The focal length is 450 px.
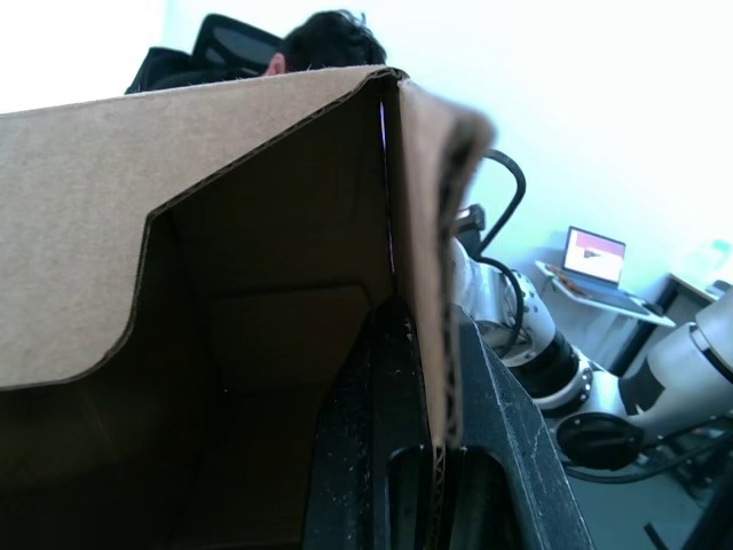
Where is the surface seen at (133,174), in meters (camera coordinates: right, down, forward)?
(-0.032, -0.014, 0.061)

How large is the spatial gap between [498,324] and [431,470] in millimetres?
303

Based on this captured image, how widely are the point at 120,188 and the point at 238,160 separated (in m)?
0.017

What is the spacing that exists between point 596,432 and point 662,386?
66mm

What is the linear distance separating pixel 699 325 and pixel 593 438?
0.124 metres

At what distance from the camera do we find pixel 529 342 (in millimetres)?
362

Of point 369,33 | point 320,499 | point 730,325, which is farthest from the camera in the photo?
point 369,33

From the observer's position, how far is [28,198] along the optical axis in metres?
0.063

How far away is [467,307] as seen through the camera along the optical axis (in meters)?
0.332

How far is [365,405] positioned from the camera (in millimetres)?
66

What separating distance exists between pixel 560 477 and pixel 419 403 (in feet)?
0.069

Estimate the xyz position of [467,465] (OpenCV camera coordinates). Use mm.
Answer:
(14, 26, 60)

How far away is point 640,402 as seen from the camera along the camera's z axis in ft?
1.190

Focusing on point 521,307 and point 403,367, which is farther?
point 521,307

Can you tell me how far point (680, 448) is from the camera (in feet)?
1.245

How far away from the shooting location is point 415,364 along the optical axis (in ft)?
0.234

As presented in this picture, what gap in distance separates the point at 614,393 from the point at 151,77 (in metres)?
0.937

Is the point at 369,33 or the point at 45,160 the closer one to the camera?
the point at 45,160

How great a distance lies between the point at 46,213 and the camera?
61mm

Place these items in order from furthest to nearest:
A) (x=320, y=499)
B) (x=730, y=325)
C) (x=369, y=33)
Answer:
(x=369, y=33) → (x=730, y=325) → (x=320, y=499)

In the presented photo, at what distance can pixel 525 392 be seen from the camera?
0.231ft

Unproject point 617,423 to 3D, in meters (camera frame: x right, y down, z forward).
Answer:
(0.208, 0.125, 0.369)

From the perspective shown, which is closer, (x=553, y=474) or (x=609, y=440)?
(x=553, y=474)
